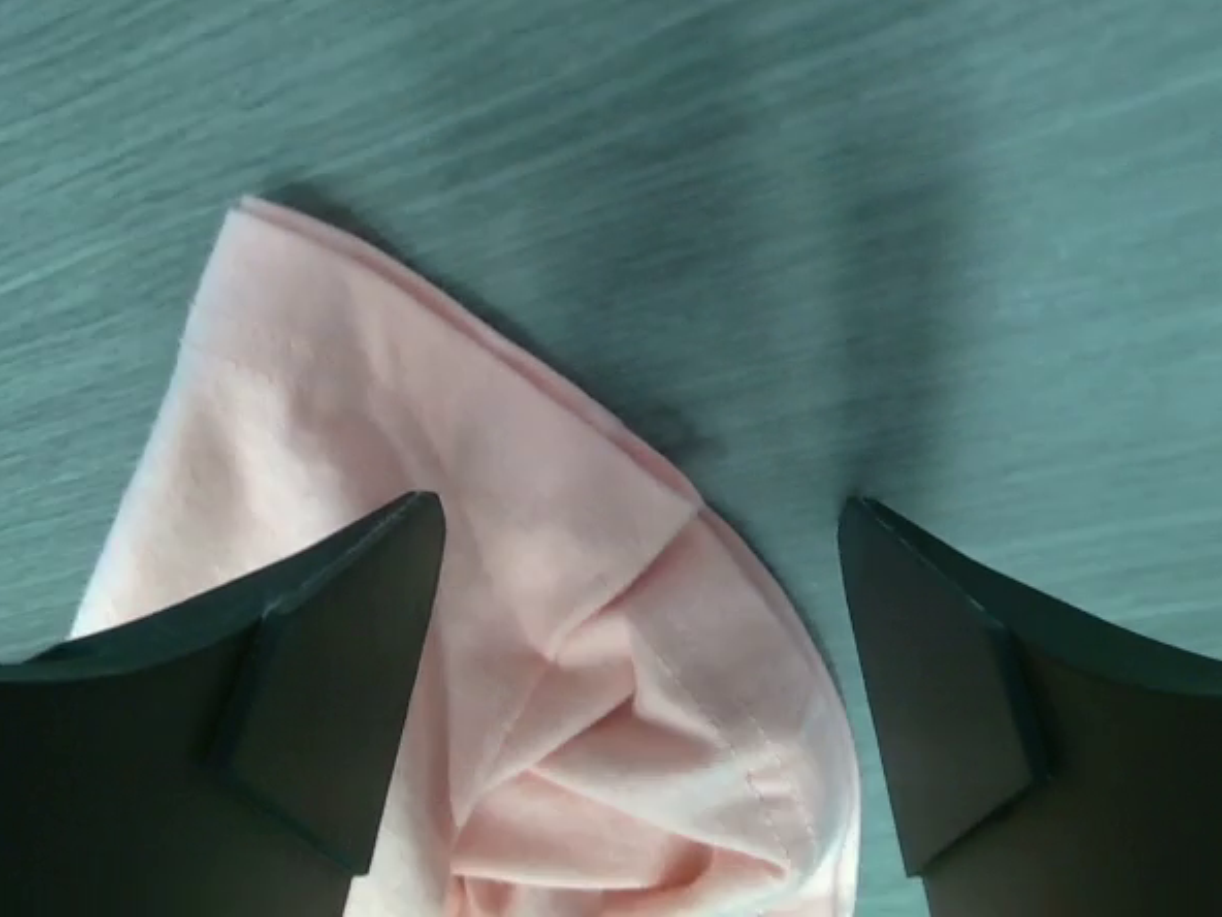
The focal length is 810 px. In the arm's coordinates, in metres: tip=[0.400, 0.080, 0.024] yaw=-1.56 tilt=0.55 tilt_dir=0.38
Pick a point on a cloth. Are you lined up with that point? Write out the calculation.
Cloth: at (628, 746)
Going straight down, the gripper lands at: (641, 507)
Error right in the image: about 0.000 m
Error up in the image: about -0.047 m
Image right, in the arm's axes = (cos(yaw), sin(yaw)) = (cos(-1.56), sin(-1.56)) = (0.011, -1.000)
Image up, in the arm's axes = (-sin(yaw), cos(yaw)) = (1.000, 0.011)
Move = error right * image right + error up * image up = 0.000 * (0.011, -1.000) + (-0.047) * (1.000, 0.011) = (-0.047, -0.001) m
Target = tip + move = (0.400, 0.080) + (-0.047, -0.001) = (0.353, 0.079) m
Length of the move = sqrt((-0.047)^2 + (-0.001)^2) = 0.047 m
Lined up (within 0.02 m)? 0.047 >= 0.02, so no
